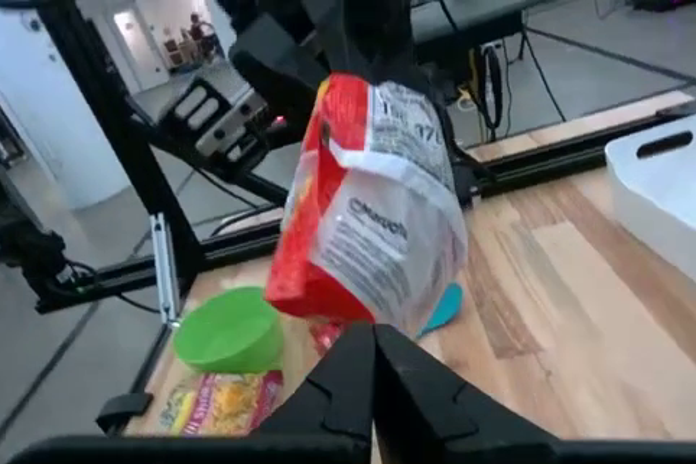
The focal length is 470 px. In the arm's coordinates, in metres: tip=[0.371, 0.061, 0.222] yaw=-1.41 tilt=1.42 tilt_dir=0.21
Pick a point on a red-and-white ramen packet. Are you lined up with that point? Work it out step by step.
Red-and-white ramen packet: at (373, 246)
Spot straight below the gripper: below the picture
Error right in the picture ≈ 0.004 m
Error up in the picture ≈ 0.037 m
Picture right, in the arm's axes = (cos(yaw), sin(yaw)) = (cos(-1.41), sin(-1.41)) = (0.160, -0.987)
Picture up, in the arm's axes = (-sin(yaw), cos(yaw)) = (0.987, 0.160)
Move = error right × picture right + error up × picture up = 0.004 × (0.160, -0.987) + 0.037 × (0.987, 0.160) = (0.037, 0.002) m
Goal = tip + move = (0.371, 0.061) + (0.037, 0.002) = (0.408, 0.063) m
Length of the move = √(0.037² + 0.002²) = 0.037 m
Lined up (within 0.02 m)? 0.037 ≥ 0.02, so no
